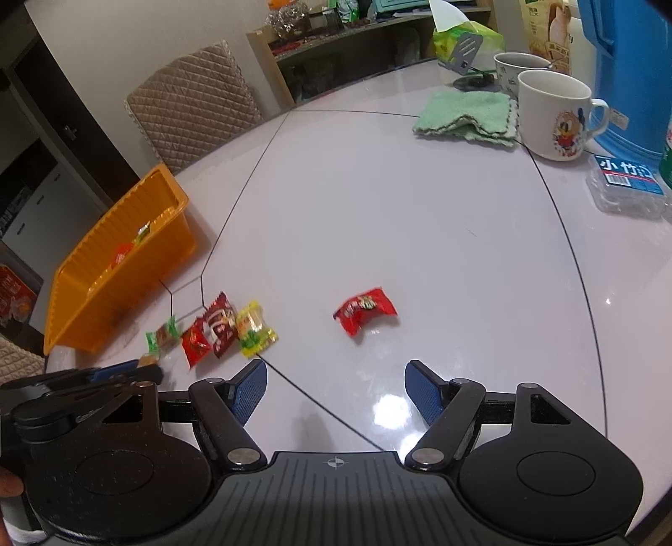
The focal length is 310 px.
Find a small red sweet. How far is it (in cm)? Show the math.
Location: (372, 304)
Edges: (340, 322), (388, 299)
Size in the image = sqrt((388 - 340)^2 + (322 - 299)^2) = 53 px
True size: about 3.9 cm
Depth = focal length * true size / size in the image = 310 * 3.9 / 53 = 22.8 cm
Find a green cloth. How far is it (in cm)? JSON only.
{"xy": [486, 116], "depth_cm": 29.6}
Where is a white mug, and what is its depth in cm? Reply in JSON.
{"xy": [556, 105], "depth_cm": 20.1}
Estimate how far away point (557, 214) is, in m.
0.228
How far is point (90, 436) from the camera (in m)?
0.051
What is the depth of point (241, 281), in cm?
30.1
